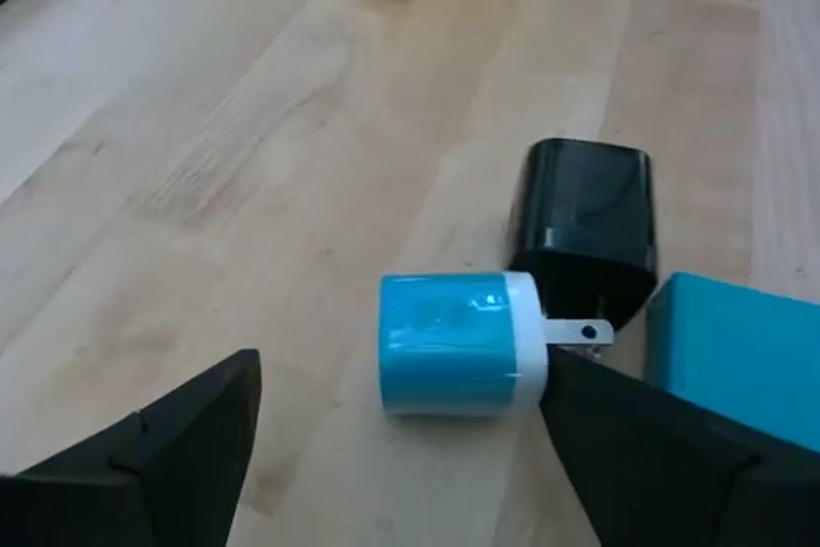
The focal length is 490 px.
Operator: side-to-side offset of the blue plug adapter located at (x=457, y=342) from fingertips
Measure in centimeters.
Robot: It's 1.2 cm to the right.
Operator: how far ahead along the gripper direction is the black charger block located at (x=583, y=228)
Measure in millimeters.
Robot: The black charger block located at (x=583, y=228): 13 mm.
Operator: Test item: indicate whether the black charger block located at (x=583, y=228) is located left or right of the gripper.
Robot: Right!
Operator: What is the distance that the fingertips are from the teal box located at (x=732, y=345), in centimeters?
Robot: Estimated at 7.6 cm.
